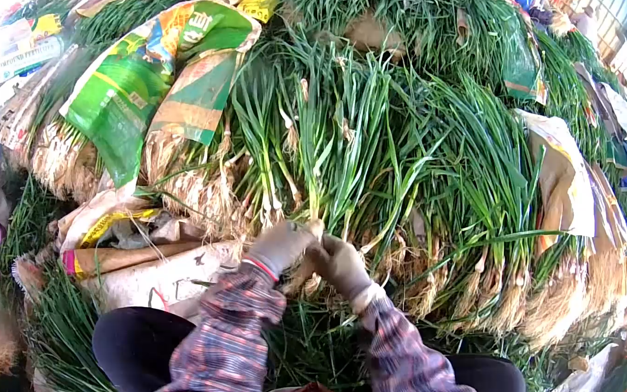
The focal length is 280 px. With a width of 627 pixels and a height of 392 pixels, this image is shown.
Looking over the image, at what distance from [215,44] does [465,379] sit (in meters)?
1.061

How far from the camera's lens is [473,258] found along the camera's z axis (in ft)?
1.774

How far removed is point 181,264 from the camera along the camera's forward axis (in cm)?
62.5

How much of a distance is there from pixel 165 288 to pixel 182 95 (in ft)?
1.645

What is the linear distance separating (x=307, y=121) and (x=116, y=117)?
1.865 ft

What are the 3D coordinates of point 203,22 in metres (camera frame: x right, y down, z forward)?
(-0.341, -0.587, 0.763)

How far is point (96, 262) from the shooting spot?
0.587m

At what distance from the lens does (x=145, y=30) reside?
645mm

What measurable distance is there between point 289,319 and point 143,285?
39.4 centimetres

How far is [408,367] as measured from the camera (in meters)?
0.318

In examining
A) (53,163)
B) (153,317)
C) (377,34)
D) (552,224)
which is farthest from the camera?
(377,34)

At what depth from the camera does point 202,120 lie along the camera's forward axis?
0.611 meters

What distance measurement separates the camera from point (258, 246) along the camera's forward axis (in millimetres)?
380

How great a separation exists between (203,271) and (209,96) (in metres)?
0.439

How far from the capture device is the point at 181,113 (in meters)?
0.598

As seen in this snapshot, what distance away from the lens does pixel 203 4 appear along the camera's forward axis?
2.221 feet

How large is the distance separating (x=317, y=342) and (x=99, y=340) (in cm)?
52.3

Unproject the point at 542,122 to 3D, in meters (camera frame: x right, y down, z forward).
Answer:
(0.704, -0.243, 0.639)

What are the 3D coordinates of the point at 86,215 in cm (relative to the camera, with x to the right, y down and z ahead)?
(-60.6, 3.7, 58.5)

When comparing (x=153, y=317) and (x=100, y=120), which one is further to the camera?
(x=100, y=120)

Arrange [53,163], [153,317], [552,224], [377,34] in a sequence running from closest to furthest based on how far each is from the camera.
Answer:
[153,317] → [552,224] → [53,163] → [377,34]

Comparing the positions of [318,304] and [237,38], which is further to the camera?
[237,38]

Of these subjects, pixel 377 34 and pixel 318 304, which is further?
pixel 377 34
